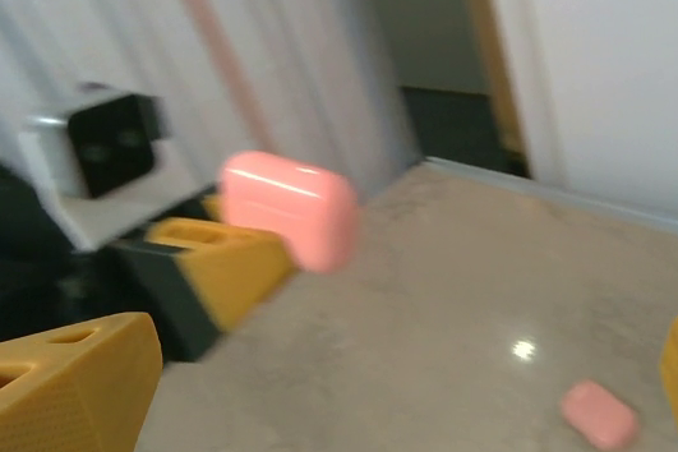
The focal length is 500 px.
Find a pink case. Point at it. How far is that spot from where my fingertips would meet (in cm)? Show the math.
Where the fingertips would meet: at (415, 348), depth ≈ 9.4 cm
Pink case: at (296, 201), depth ≈ 18.8 cm
Ahead = object depth - fingertip depth = 18.8 - 9.4 = 9.4 cm
Right of the fingertips ≈ -4.4 cm
Down from the fingertips ≈ -2.0 cm
Total distance = sqrt(ahead^2 + right^2 + down^2) = sqrt(9.4^2 + (-4.4)^2 + (-2.0)^2) = 10.6 cm
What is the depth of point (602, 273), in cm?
59.2
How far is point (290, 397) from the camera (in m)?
0.576
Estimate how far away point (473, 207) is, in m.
0.794
